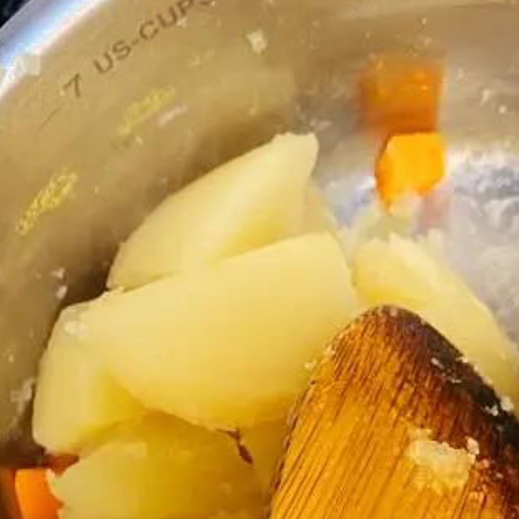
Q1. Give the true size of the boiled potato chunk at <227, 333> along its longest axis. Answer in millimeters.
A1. 44 millimeters

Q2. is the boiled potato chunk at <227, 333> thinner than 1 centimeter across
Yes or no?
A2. no

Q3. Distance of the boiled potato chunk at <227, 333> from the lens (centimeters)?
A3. 37.8 centimeters

